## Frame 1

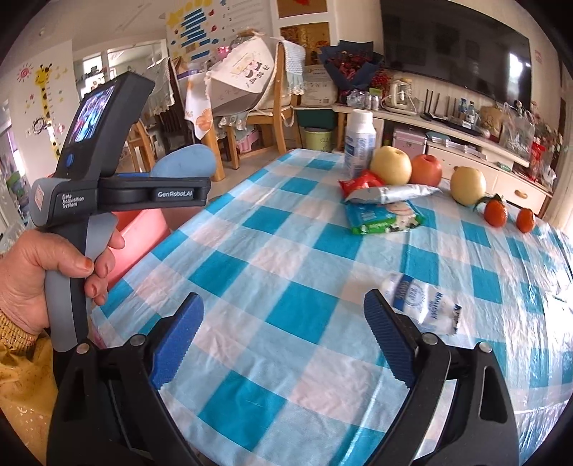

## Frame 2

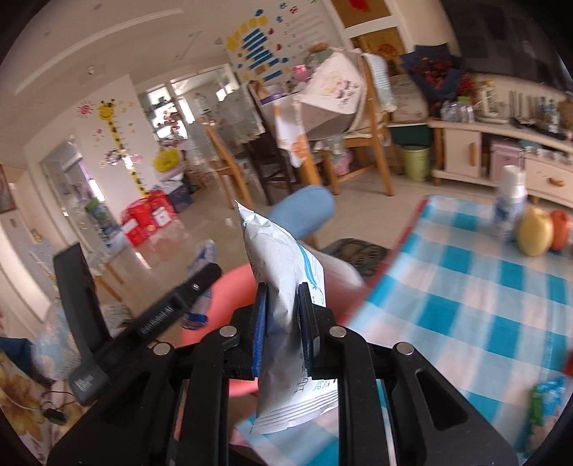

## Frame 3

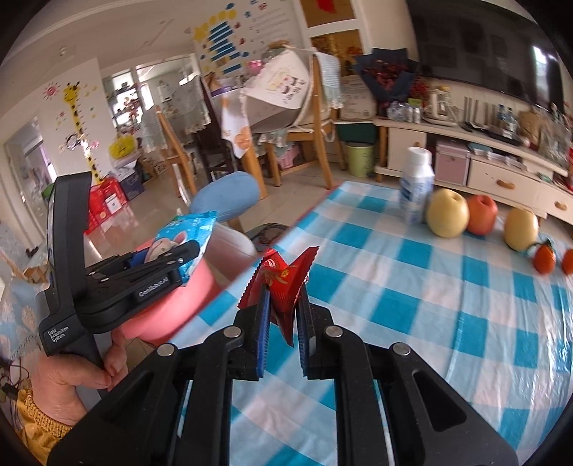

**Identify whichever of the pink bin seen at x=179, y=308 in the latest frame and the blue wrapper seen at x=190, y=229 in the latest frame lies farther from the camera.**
the pink bin

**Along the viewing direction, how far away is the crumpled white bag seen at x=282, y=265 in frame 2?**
121 mm

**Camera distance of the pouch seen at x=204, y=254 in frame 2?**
214 mm

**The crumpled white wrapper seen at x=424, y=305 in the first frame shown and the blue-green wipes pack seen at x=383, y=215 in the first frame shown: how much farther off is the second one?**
101 mm

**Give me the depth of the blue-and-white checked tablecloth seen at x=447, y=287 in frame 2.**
249 mm

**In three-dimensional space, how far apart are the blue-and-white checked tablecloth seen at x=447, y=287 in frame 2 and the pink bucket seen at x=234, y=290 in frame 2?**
359 mm

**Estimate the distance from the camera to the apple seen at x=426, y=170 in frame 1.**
339 mm

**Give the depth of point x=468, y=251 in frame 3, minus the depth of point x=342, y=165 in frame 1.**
-197 mm

